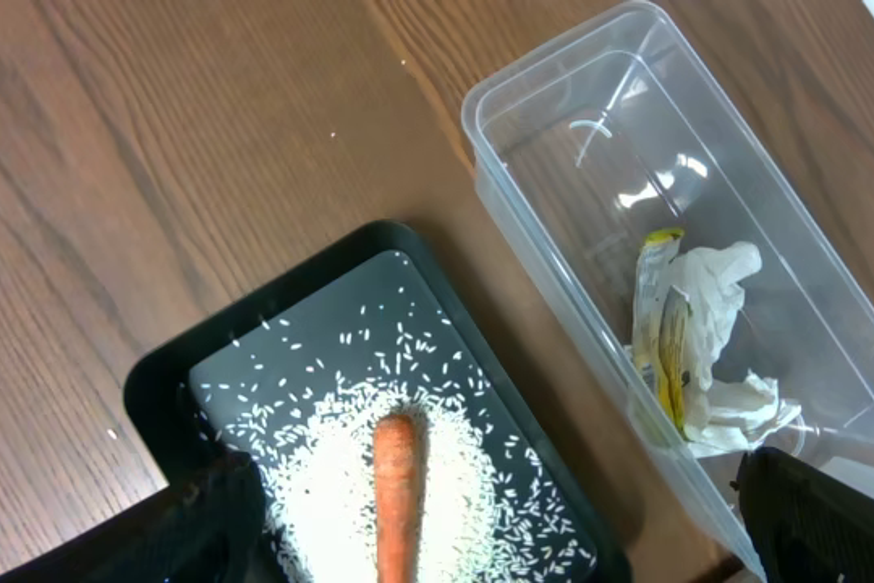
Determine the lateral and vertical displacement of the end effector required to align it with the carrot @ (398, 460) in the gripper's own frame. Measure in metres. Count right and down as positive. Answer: -0.058, 0.156
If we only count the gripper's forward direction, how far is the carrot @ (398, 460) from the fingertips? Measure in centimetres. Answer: 16.7
